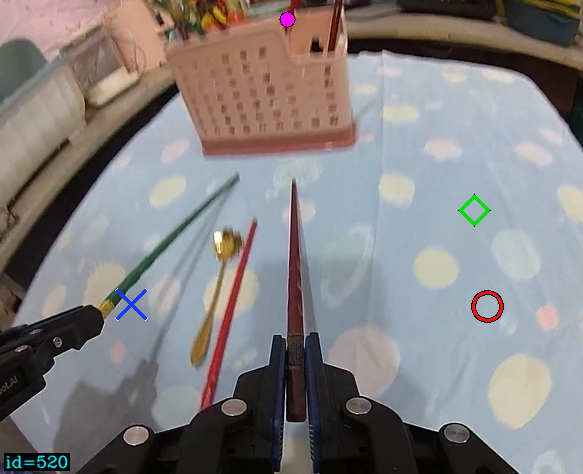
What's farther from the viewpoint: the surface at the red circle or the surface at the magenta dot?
The surface at the magenta dot.
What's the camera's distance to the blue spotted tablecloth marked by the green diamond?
23.7 centimetres.
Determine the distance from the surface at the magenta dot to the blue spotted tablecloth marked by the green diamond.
26.2 centimetres.
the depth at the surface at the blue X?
26.0 centimetres.
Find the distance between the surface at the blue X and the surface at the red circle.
29.3 centimetres.
